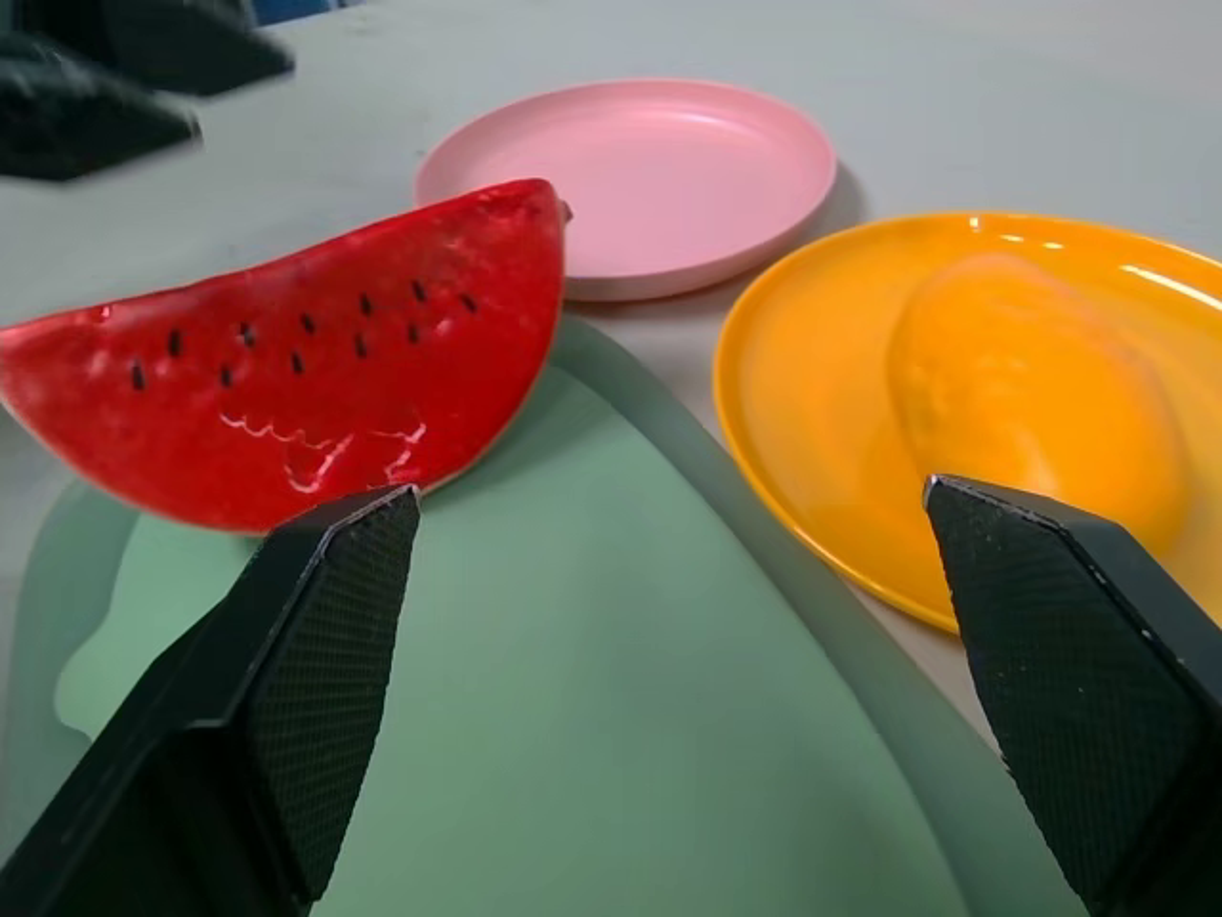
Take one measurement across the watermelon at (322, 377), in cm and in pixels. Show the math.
Physical size ≈ 14.2 cm
Opposite edges: (55, 454), (558, 309)
Size in pixels = √((558 − 55)² + (454 − 309)²) = 523 px
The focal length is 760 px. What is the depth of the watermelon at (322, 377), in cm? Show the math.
Distance = focal length × physical size ÷ size in pixels = 760 × 14.2 ÷ 523 = 20.6 cm
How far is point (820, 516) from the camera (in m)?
0.21
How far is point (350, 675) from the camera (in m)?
0.08
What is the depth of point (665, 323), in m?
0.29
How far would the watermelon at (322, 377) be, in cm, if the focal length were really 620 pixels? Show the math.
Distance = focal length × physical size ÷ size in pixels = 620 × 14.2 ÷ 523 = 16.8 cm
